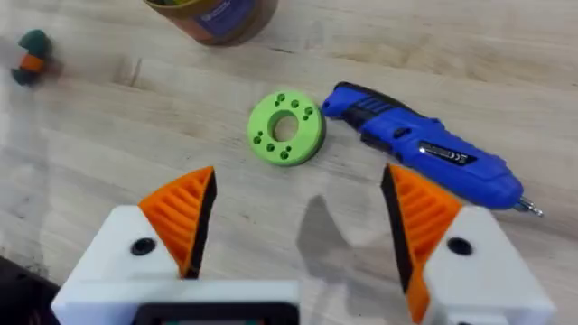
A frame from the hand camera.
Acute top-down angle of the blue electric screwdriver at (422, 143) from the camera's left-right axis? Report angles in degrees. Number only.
35
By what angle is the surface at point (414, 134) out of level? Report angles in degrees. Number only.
9
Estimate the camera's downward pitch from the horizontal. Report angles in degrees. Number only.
71
